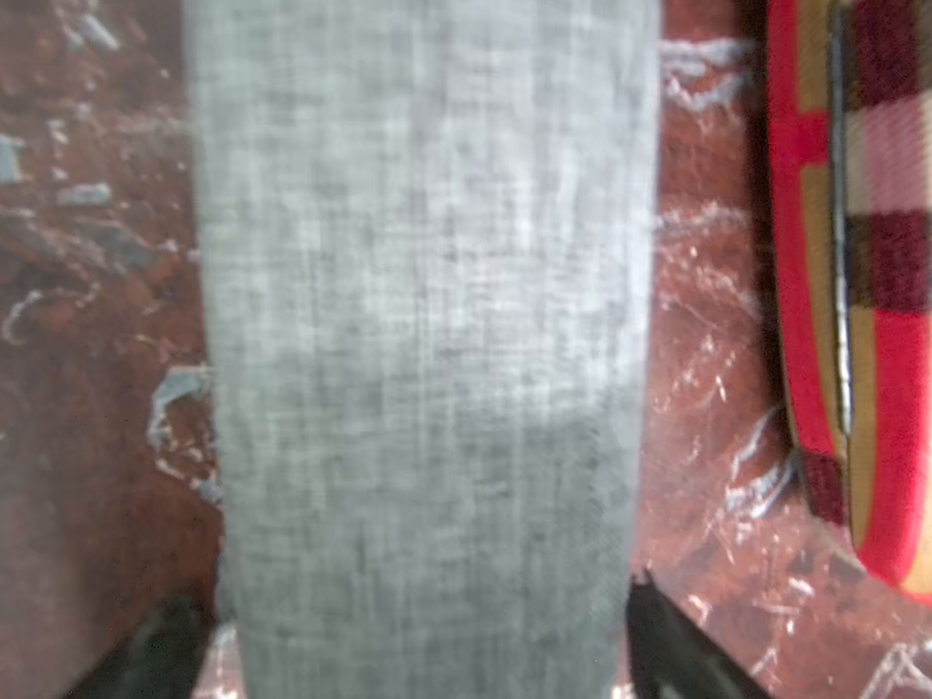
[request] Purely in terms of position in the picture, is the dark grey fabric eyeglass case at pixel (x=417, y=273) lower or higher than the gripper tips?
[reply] In the picture, the dark grey fabric eyeglass case at pixel (x=417, y=273) appears higher than the gripper tips.
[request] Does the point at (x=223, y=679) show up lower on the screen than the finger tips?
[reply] Yes.
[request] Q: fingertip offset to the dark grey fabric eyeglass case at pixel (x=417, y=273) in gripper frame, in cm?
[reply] My fingers reach the dark grey fabric eyeglass case at pixel (x=417, y=273) once I move 0.1 centimetres to the right, 6.5 centimetres up and 0.2 centimetres back.
